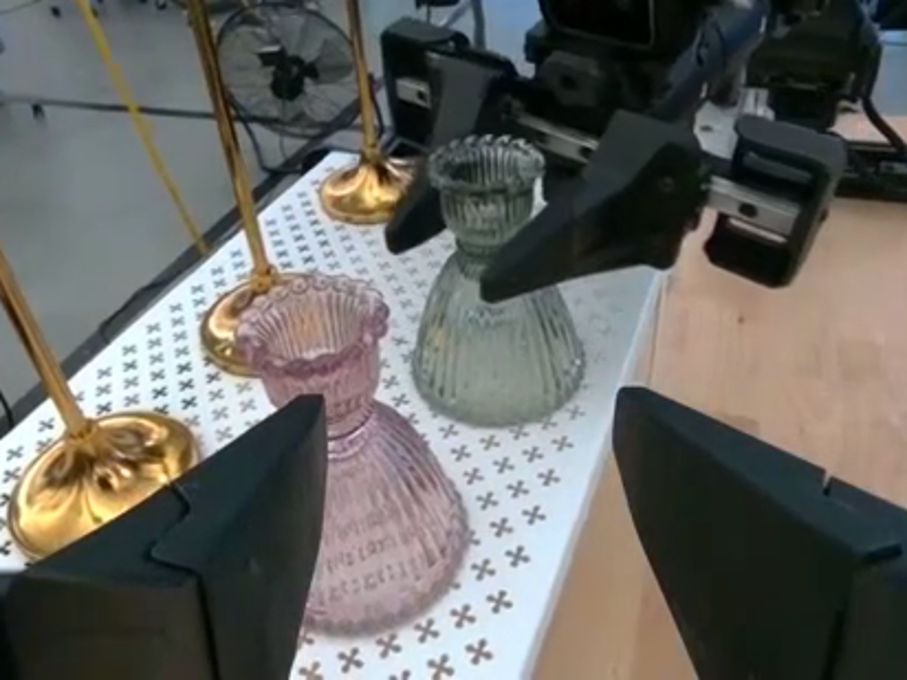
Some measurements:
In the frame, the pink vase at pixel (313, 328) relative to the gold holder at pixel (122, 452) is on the right.
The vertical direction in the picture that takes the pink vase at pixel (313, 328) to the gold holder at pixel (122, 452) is down.
